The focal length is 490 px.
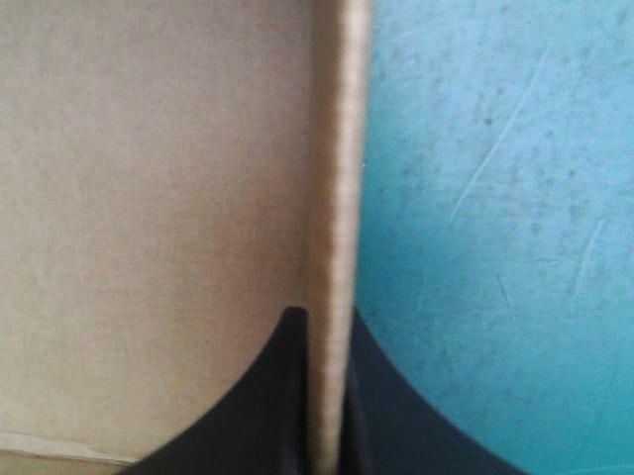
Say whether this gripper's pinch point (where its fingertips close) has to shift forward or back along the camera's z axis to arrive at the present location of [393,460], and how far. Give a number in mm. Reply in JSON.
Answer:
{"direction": "back", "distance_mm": 60}

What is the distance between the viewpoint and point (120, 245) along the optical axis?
0.555ft

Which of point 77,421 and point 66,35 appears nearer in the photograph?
point 66,35

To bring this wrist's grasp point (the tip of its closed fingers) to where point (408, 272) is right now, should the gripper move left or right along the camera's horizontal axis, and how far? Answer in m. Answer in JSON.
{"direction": "right", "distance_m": 0.030}

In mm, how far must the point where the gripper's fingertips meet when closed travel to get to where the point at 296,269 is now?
46

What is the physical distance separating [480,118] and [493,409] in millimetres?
101

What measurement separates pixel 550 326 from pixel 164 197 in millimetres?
136

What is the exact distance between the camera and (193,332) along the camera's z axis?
0.570 feet

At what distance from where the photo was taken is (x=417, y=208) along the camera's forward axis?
0.16 m

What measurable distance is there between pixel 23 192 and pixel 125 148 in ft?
0.13

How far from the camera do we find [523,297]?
6.51 inches

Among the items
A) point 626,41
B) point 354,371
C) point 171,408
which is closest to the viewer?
point 354,371

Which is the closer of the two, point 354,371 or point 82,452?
point 354,371

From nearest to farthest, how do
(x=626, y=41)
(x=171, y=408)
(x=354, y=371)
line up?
(x=354, y=371) < (x=626, y=41) < (x=171, y=408)

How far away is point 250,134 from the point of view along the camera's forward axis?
15.8cm

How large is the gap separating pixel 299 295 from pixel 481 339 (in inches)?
2.54

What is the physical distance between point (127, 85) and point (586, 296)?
165 millimetres

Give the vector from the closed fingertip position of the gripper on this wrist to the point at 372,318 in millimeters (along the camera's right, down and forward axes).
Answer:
(19, 4, 49)

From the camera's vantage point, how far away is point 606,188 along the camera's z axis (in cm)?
15.7

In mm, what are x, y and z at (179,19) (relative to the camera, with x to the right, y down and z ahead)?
(-42, -61, 153)

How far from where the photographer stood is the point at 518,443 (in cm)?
17.4

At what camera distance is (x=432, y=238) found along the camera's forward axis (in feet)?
0.54

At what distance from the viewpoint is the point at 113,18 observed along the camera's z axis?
154 mm

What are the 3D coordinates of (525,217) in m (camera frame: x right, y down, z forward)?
(0.068, 0.001, 0.161)

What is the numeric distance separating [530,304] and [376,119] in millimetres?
81

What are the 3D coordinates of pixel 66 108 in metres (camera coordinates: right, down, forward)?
(-0.081, -0.035, 0.160)
